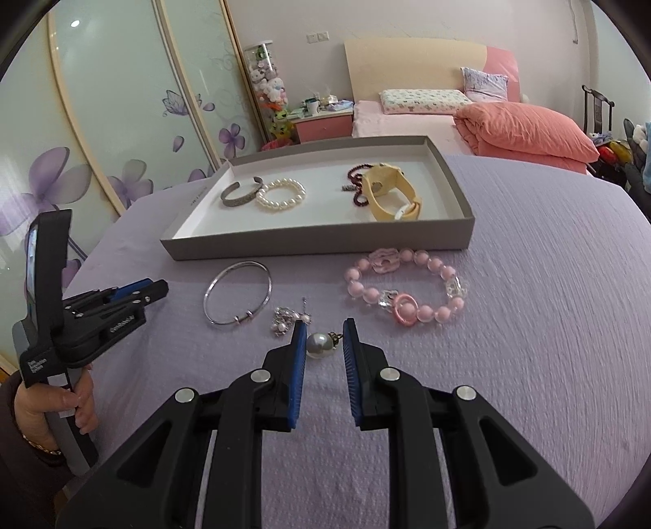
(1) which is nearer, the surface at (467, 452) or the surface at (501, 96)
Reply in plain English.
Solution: In the comparison between the surface at (467, 452) and the surface at (501, 96), the closer to the camera is the surface at (467, 452).
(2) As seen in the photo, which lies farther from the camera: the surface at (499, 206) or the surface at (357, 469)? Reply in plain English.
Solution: Ranking the surface at (499, 206) and the surface at (357, 469) by depth, the farther comes out as the surface at (499, 206).
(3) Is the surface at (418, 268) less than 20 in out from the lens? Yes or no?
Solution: Yes
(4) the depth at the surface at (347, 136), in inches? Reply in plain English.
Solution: From the lens, the surface at (347, 136) is about 68.2 in away.
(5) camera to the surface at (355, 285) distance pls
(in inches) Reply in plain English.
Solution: In this image, the depth of the surface at (355, 285) is roughly 7.4 in.
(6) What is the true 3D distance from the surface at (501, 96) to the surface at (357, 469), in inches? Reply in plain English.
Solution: The surface at (501, 96) and the surface at (357, 469) sit about 90.8 in from each other.
